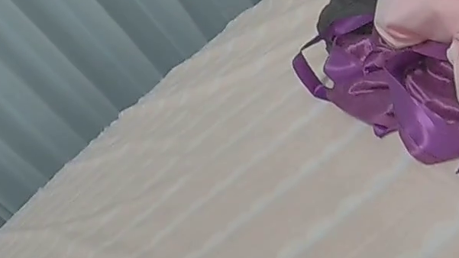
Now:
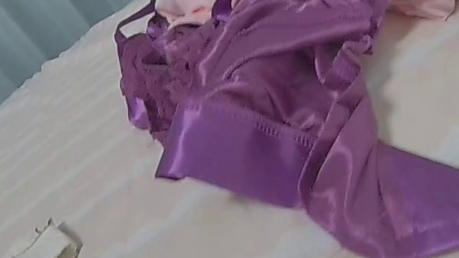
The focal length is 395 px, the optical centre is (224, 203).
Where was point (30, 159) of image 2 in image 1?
[207, 212]
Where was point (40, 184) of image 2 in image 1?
[263, 241]
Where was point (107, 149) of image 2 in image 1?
[371, 191]
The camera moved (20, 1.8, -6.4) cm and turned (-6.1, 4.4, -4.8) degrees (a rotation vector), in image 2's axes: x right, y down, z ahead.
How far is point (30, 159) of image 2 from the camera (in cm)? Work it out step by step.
In image 1: (207, 212)
Lens distortion: too large to triangulate
Depth ≈ 47.1 cm
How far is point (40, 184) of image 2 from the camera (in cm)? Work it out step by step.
In image 1: (263, 241)
Lens distortion: too large to triangulate
Depth ≈ 39.3 cm
